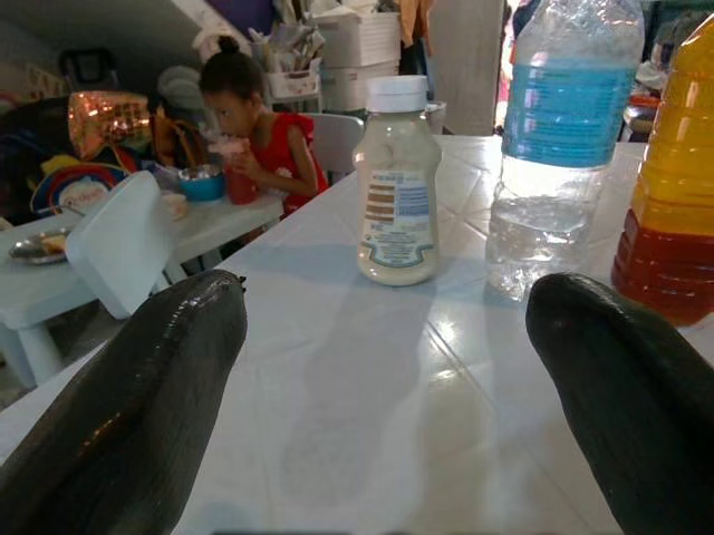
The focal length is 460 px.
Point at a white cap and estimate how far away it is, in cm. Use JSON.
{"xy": [391, 94], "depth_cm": 28.0}
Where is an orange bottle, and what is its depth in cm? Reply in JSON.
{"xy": [663, 268], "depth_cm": 27.8}
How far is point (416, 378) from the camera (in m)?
0.246
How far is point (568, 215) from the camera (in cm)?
27.4
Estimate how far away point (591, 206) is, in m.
0.270
